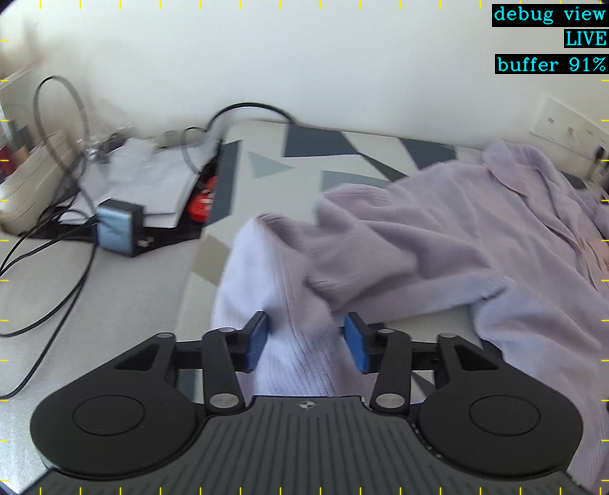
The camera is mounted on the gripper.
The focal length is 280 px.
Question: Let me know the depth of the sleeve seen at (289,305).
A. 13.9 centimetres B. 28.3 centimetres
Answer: A. 13.9 centimetres

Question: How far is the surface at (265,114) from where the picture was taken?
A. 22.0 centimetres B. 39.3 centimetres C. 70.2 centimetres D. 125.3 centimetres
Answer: B. 39.3 centimetres

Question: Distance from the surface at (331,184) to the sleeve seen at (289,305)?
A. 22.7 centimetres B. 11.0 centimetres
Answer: A. 22.7 centimetres

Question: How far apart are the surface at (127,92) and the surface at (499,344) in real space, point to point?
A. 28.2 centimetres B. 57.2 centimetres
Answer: B. 57.2 centimetres

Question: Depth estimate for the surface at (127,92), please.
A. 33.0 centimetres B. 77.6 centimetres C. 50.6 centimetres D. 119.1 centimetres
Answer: A. 33.0 centimetres

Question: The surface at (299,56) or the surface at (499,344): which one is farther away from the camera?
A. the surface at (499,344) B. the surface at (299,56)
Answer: B. the surface at (299,56)

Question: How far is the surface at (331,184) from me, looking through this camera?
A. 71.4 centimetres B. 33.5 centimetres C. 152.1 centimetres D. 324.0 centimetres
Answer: B. 33.5 centimetres

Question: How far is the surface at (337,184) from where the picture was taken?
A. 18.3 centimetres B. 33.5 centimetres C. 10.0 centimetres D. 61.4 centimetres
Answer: B. 33.5 centimetres

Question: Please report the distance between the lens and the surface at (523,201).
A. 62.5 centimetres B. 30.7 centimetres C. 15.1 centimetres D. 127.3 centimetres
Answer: B. 30.7 centimetres

